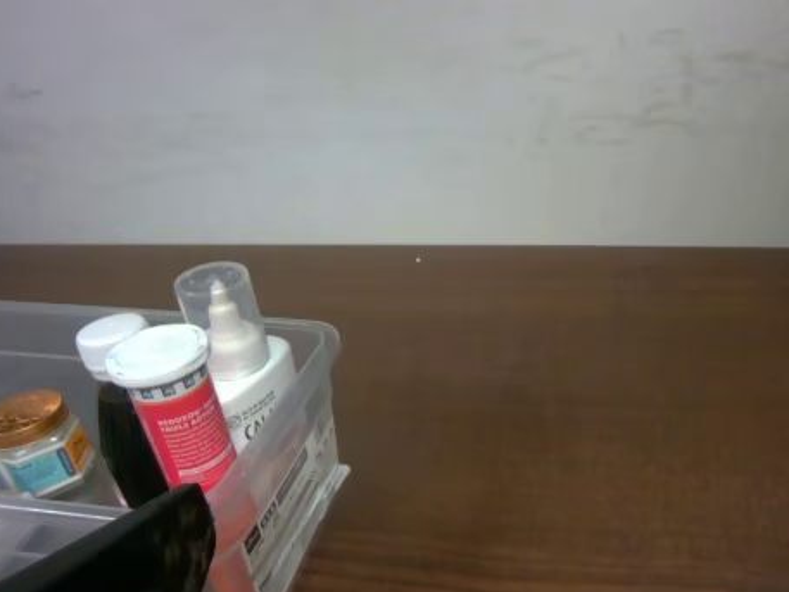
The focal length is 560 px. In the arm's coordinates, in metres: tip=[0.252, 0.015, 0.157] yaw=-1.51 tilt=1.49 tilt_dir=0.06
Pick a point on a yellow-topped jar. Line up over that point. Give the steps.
Yellow-topped jar: pixel (33, 439)
Where the gripper would land: below the picture
Gap right in the picture ≈ -0.247 m
Gap up in the picture ≈ 0.162 m
Picture right, in the arm's axes = (cos(yaw), sin(yaw)) = (cos(-1.51), sin(-1.51)) = (0.061, -0.998)
Picture up, in the arm's axes = (-sin(yaw), cos(yaw)) = (0.998, 0.061)
Move = gap right × picture right + gap up × picture up = -0.247 × (0.061, -0.998) + 0.162 × (0.998, 0.061) = (0.147, 0.256) m
Goal = tip + move = (0.252, 0.015) + (0.147, 0.256) = (0.399, 0.271) m
Length of the move = √(0.147² + 0.256²) = 0.295 m
Lined up before the move (within 0.02 m)? 0.295 ≥ 0.02, so no
